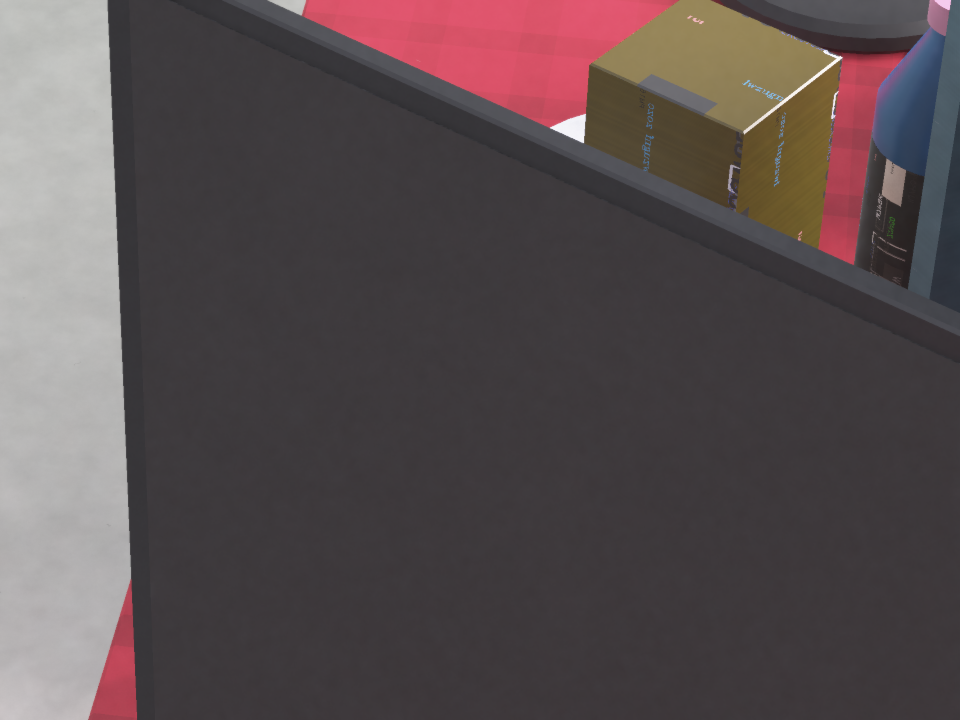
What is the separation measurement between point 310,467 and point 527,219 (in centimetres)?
15.0

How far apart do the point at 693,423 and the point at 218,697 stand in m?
0.27

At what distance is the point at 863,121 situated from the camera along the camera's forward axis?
1.63 metres

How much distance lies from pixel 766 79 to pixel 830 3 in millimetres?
394

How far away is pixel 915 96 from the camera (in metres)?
1.39

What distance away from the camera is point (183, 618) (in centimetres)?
108.8

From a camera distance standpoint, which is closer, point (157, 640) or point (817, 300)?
point (817, 300)

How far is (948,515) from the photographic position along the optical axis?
847 millimetres

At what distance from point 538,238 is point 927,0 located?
0.83 metres

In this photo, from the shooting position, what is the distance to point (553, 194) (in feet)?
2.88

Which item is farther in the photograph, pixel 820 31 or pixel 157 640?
pixel 820 31

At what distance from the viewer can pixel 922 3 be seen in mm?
1680

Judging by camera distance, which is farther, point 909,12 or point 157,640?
point 909,12

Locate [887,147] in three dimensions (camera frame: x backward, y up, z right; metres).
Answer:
(-1.409, 0.092, 0.176)

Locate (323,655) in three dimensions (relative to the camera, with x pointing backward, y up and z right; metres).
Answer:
(-1.050, -0.095, -0.050)

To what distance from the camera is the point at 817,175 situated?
133.9 cm

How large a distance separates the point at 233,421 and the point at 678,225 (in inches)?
8.39

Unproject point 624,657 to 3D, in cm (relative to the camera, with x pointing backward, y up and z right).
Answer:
(-95.7, -8.7, 4.2)

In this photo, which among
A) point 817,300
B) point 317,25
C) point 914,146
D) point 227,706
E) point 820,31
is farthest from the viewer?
point 820,31

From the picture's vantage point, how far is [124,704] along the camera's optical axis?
1.29 m

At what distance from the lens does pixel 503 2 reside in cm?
169.9

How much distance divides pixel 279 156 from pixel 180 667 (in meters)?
0.23

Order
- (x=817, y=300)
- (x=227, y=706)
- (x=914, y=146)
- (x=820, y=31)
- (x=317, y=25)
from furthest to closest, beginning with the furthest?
1. (x=820, y=31)
2. (x=914, y=146)
3. (x=227, y=706)
4. (x=317, y=25)
5. (x=817, y=300)
